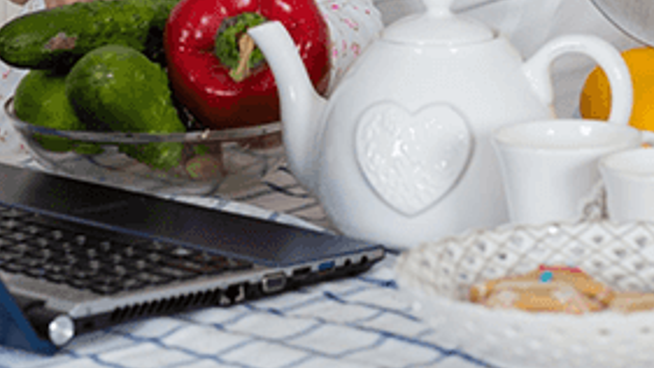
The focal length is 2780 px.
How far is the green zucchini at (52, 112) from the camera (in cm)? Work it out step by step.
Endpoints: (35, 70), (79, 153)
Real size ≈ 5.7 cm
Apparent size = sqrt((79 - 35)^2 + (153 - 70)^2) = 94 px
Depth = focal length * real size / apparent size = 2780 * 5.7 / 94 = 168.6 cm
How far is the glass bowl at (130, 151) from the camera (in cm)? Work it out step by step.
Endpoints: (21, 140), (285, 161)
Real size ≈ 16.3 cm
Apparent size = sqrt((285 - 21)^2 + (161 - 140)^2) = 265 px
Depth = focal length * real size / apparent size = 2780 * 16.3 / 265 = 171.0 cm
